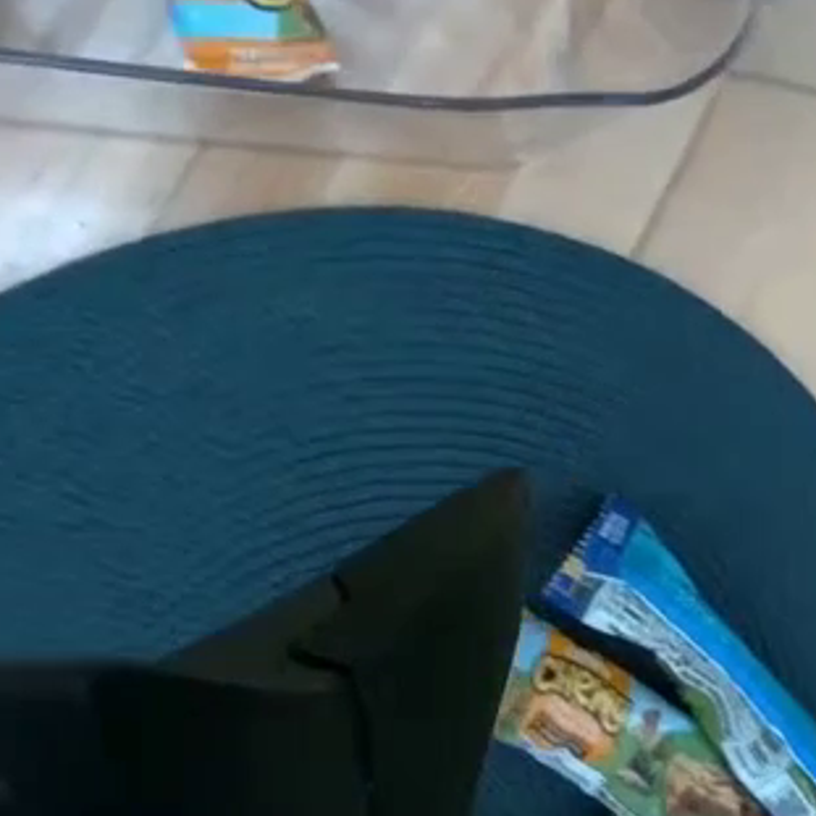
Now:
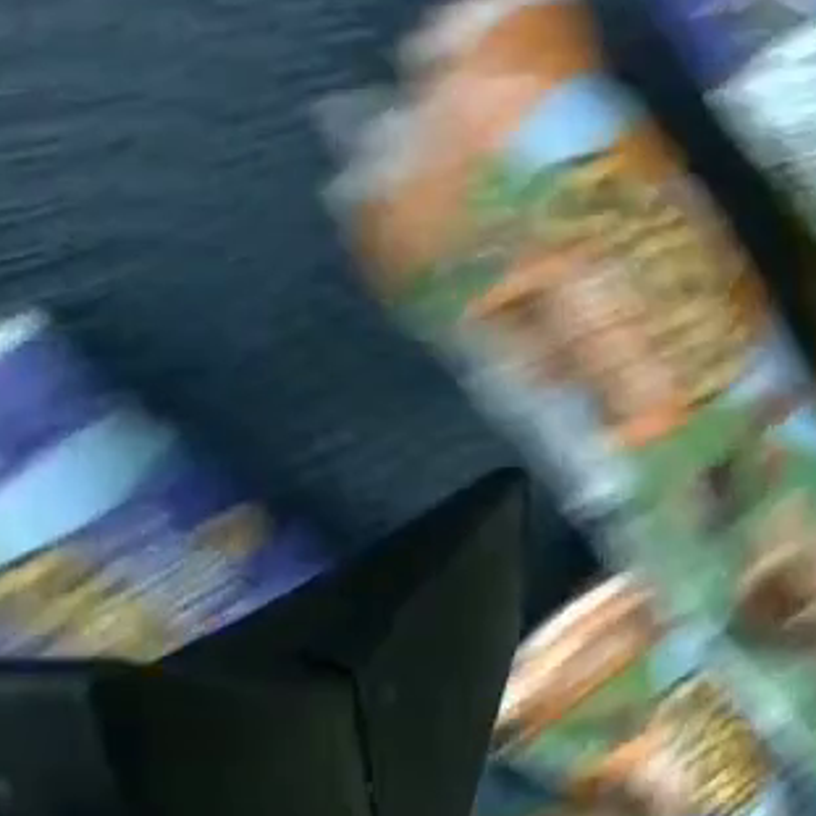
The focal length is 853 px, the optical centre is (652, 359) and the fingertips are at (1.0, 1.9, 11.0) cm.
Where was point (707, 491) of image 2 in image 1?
[635, 772]
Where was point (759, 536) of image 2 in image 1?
[669, 778]
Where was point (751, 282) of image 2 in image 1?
[619, 674]
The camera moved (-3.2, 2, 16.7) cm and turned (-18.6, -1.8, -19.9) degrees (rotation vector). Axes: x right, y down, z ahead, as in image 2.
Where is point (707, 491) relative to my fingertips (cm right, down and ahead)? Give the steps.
Same point in image 1: (635, 772)
Lens distortion: small
With the camera's turn undone = (635, 772) rotated by (18.6, 1.8, 19.9) degrees = (580, 449)
Parallax in x = 580 − 707 = -127 px
Pixels from centre = 580 − 652 = -72 px
Depth = (focal length × move right − pixels from centre × move ahead) / parallax = (853 × (-3.2) − (-72) × 16.7) / (-127) = (-2729.6 − (-1202.4)) / (-127) = -1527.2 / (-127) = 12.0 cm
Right of the camera = (x − centre x) × depth / focal length = (707 − 652) × 12.0 / 853 = 0.8 cm
Down from the camera = (y − centre y) × depth / focal length = (491 − 359) × 12.0 / 853 = 1.9 cm
Offset = (right, down, depth) − fingertips = (0.8, 1.9, 12.0) − (1.0, 1.9, 11.0) = (-0.2, 0.0, 1.0) cm
Between the fingers? maybe
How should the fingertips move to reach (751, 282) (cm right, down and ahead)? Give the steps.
Same point in image 1: (619, 674)
Lens distortion: small
With the camera's turn undone = (619, 674) rotated by (18.6, 1.8, 19.9) degrees = (594, 365)
Parallax in x = 594 − 751 = -157 px
Pixels from centre = 594 − 652 = -58 px
Depth = (focal length × move right − pixels from centre × move ahead) / parallax = (853 × (-3.2) − (-58) × 16.7) / (-157) = (-2729.6 − (-968.6)) / (-157) = -1761 / (-157) = 11.2 cm
Right of the camera = (x − centre x) × depth / focal length = (751 − 652) × 11.2 / 853 = 1.3 cm
Down from the camera = (y − centre y) × depth / focal length = (282 − 359) × 11.2 / 853 = -1.0 cm
Offset = (right, down, depth) − fingertips = (1.3, -1.0, 11.2) − (1.0, 1.9, 11.0) = (0.3, -2.9, 0.2) cm
Between the fingers? no
